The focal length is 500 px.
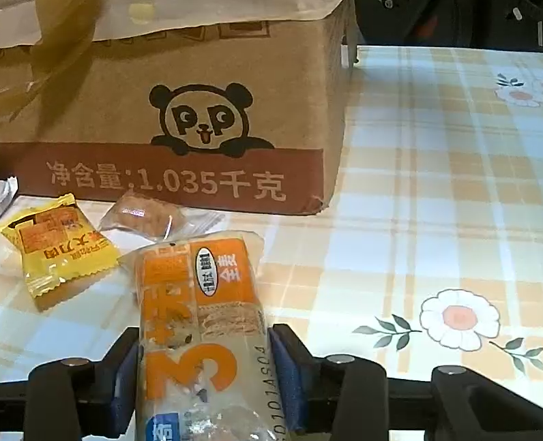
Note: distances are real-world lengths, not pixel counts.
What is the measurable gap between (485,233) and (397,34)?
4.084 feet

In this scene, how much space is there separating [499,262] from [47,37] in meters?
0.206

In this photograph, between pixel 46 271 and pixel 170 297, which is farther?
pixel 46 271

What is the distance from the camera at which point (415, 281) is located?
19.3 cm

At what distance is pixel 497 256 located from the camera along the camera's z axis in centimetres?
19.8

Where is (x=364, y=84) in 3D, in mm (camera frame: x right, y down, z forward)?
(68, -96, 354)

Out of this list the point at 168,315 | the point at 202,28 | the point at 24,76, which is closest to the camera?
the point at 168,315

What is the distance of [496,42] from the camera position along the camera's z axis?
108.2 cm

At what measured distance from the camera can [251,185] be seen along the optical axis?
228mm

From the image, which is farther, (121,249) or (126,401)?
(121,249)

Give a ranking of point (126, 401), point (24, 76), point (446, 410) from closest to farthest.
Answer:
point (446, 410), point (126, 401), point (24, 76)

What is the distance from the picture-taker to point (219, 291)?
0.141 meters

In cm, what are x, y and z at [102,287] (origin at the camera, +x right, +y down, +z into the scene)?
(-7.0, 2.8, 20.5)

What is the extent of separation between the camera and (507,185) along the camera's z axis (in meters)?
0.238

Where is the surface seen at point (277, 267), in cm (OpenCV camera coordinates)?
(0.2, 1.9, 20.7)

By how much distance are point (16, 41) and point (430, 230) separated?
204 mm

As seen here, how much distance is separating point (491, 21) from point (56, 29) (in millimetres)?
1145

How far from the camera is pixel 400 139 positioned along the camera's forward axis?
28.6cm

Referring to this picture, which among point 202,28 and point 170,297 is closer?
point 170,297

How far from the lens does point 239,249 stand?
0.514 feet

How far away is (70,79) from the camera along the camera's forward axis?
8.40 inches

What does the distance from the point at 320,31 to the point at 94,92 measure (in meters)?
0.106

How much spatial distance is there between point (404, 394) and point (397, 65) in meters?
0.339
